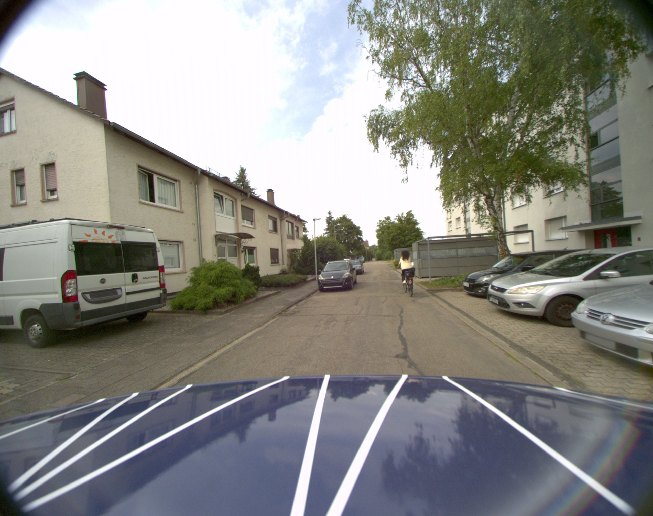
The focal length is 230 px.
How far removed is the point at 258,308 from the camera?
8.34 metres

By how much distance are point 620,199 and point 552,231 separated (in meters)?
4.62

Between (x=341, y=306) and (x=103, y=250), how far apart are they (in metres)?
6.53

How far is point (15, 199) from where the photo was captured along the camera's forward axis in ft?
27.9

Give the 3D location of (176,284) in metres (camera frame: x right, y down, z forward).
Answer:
(-6.59, 1.02, 9.98)

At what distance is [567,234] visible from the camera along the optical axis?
13400 millimetres

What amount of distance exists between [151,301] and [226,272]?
2.23 meters

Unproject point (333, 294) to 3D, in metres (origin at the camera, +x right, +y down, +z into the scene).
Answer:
(0.26, 1.67, 11.10)

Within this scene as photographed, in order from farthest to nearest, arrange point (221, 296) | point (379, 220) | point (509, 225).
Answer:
1. point (379, 220)
2. point (509, 225)
3. point (221, 296)

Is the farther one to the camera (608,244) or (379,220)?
(379,220)

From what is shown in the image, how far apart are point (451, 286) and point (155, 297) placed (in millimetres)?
10668

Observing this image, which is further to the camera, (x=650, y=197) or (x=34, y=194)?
(x=650, y=197)

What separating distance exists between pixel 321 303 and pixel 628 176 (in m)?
14.1

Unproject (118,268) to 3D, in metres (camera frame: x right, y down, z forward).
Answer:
(-4.68, 0.18, 5.12)

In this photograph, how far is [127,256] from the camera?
210 inches

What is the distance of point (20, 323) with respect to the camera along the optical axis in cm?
456

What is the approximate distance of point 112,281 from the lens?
496cm

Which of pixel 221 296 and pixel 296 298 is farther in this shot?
pixel 296 298

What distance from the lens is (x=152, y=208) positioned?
9045mm

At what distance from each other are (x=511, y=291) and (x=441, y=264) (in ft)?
30.4

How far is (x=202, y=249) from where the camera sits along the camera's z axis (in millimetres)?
11295

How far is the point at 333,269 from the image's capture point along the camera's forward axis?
13.1 metres

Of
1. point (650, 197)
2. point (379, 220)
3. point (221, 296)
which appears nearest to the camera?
point (221, 296)
